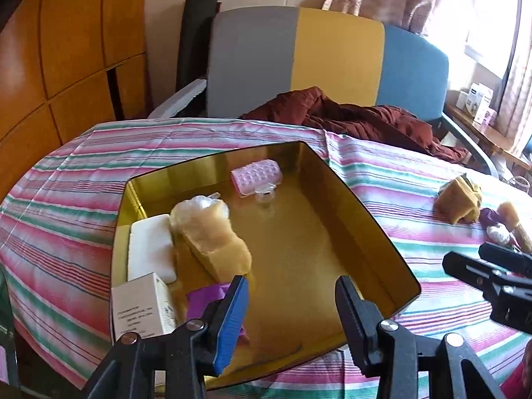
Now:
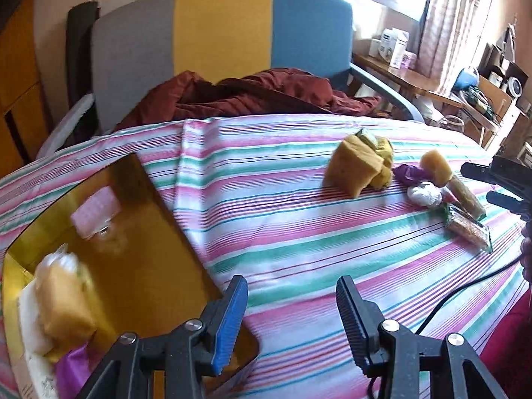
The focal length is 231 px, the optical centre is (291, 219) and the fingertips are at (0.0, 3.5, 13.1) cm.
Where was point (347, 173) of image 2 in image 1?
[453, 204]
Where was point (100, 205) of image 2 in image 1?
[264, 172]
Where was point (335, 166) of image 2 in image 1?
[445, 197]
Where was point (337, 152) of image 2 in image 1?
[449, 186]
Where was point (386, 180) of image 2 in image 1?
[475, 216]
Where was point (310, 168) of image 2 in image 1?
[424, 195]
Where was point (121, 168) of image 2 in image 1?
[290, 150]
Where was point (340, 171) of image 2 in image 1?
[448, 202]
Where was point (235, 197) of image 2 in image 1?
[376, 201]
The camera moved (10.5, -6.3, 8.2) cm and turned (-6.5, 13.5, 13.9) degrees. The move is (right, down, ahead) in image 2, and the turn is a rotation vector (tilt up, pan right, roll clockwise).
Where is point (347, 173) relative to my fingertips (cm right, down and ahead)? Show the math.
In image 1: (453, 204)
Lens distortion: too large to triangulate
Depth by eye ≈ 29.1 cm
Right of the camera ≈ 7.3 cm
Down from the camera ≈ -6.0 cm
From the fingertips = (right, down, depth) - fingertips = (7.3, -6.0, 29.1) - (0.0, 3.5, 13.1) = (7.3, -9.5, 16.0) cm
Between the fingers? no
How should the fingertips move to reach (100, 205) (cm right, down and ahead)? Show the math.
In image 1: (264, 172)
Lens distortion: too large to triangulate
Depth by eye ≈ 20.8 cm
Right of the camera ≈ -23.1 cm
Down from the camera ≈ -1.7 cm
From the fingertips = (right, down, depth) - fingertips = (-23.1, -1.7, 20.8) - (0.0, 3.5, 13.1) = (-23.1, -5.2, 7.7) cm
Between the fingers? no
